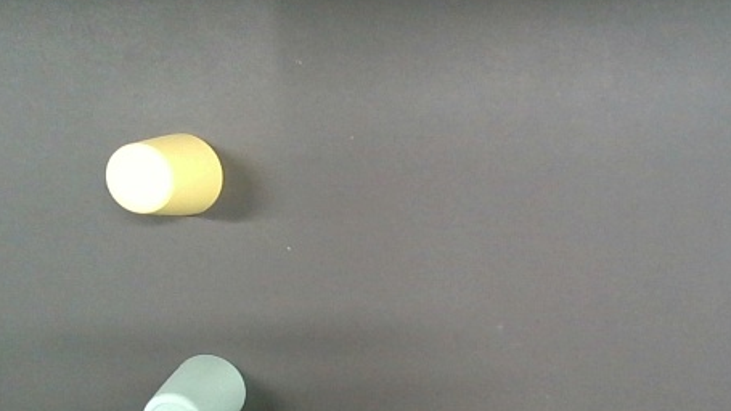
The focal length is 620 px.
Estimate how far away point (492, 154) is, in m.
0.569
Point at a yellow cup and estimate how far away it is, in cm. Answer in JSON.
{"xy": [171, 174], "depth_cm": 50.7}
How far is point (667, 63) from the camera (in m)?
0.545
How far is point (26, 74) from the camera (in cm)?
56.8
